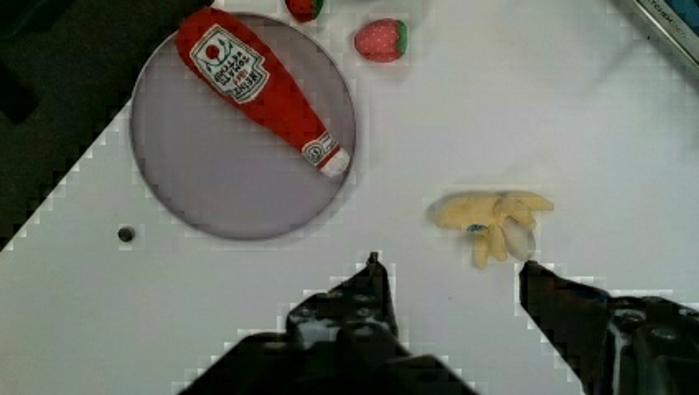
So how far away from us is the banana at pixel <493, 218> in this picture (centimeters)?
58.7 centimeters

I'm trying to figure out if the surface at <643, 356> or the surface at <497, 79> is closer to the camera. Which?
the surface at <643, 356>

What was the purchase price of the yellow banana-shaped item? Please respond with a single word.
Indeterminable

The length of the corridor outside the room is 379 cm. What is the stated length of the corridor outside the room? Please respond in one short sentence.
The stated length of the corridor is 379 cm.

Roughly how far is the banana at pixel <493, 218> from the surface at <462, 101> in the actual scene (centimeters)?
14.3 centimeters

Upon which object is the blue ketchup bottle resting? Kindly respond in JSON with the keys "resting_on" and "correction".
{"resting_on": "a round plate", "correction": "The ketchup bottle is red, not blue."}

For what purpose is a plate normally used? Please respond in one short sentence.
A plate is normally used for holding or serving food.

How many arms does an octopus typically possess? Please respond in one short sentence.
An octopus typically possesses eight arms.

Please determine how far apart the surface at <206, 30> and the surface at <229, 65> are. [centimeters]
4.1 centimeters

